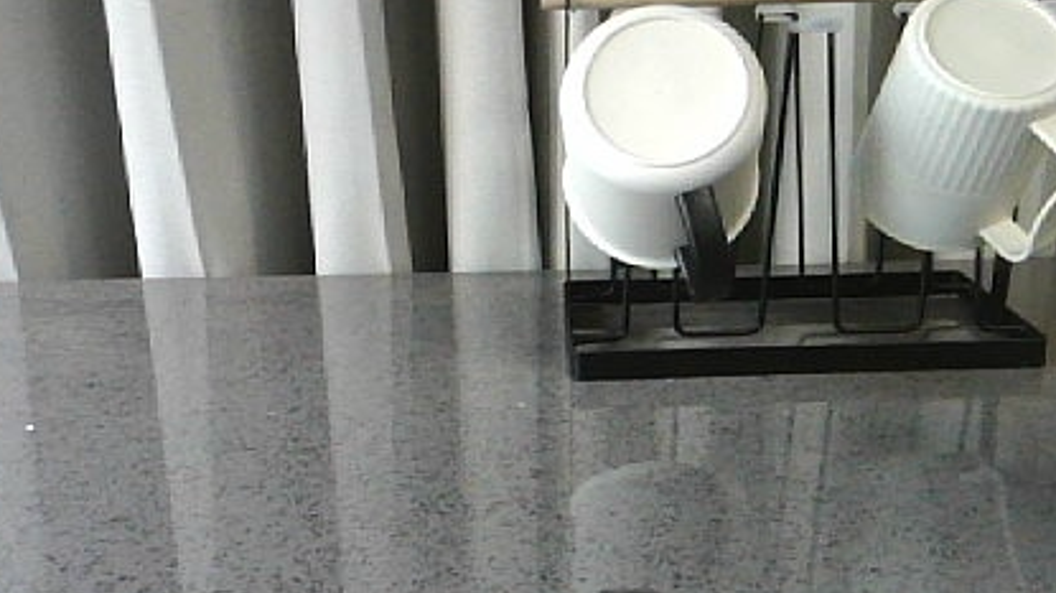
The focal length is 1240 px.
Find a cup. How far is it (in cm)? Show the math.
Position in the image: (965, 125)
Edges: (940, 250), (1039, 2)
Size in the image = sqrt((1039 - 940)**2 + (250 - 2)**2) = 267 px
Real size ~ 11.7 cm
Distance from the camera = focal length * real size / size in the image = 1240 * 11.7 / 267 = 54.3 cm
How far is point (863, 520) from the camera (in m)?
0.44
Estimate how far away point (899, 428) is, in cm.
52.1
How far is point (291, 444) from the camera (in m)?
0.51
